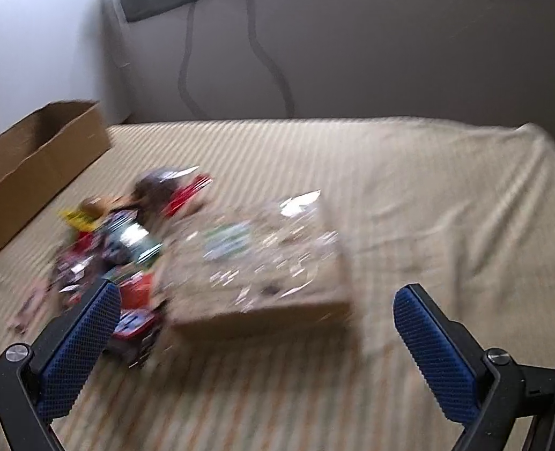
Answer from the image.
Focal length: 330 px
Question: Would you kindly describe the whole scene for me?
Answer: A surface covered with a pale striped cloth holds a brown box-like package with a shiny, clear wrapping, next to a pile of small colorful items. Part of an open cardboard box is visible at the left, and there is a plain grey background behind. Dark gripper fingers with blue pads reach in from the lower corners.

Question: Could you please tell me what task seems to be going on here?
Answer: Possibly picking up tabletop items

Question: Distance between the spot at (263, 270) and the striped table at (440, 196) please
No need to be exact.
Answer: 0.17 m

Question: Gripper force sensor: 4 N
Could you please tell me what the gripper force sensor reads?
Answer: 4 N

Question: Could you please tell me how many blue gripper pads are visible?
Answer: There are two blue gripper pads visible.

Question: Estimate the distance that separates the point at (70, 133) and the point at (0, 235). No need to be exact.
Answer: 0.14 m

